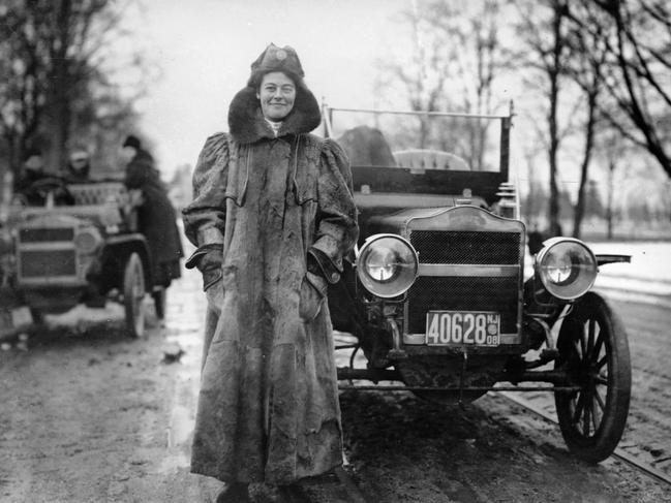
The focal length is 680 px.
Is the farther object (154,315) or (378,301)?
(154,315)

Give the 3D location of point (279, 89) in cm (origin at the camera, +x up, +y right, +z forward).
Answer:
(72, -25, 299)

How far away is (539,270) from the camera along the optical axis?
3619mm

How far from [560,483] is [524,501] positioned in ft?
1.10

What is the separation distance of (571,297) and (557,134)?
14.6 meters

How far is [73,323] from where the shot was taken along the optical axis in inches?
347

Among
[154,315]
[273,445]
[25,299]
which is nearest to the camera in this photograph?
[273,445]

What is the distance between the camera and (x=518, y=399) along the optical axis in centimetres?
513

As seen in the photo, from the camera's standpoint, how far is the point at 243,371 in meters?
2.82

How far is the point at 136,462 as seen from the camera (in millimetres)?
3678

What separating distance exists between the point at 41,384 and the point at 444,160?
3697mm

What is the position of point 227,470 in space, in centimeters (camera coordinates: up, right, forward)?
(-89, -44, 275)

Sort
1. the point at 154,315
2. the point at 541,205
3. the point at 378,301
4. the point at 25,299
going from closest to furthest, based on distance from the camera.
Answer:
the point at 378,301
the point at 25,299
the point at 154,315
the point at 541,205

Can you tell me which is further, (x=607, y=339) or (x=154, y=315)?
(x=154, y=315)

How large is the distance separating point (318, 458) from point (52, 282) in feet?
18.0

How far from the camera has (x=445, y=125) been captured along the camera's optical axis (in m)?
5.95

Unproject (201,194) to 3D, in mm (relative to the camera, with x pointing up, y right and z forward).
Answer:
(254, -600, 3021)

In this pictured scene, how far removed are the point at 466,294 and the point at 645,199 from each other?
5260cm

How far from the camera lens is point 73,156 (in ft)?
30.3

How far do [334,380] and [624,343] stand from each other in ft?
5.46

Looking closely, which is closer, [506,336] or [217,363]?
[217,363]

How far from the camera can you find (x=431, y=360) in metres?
3.76

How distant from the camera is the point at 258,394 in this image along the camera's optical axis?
2.80 m
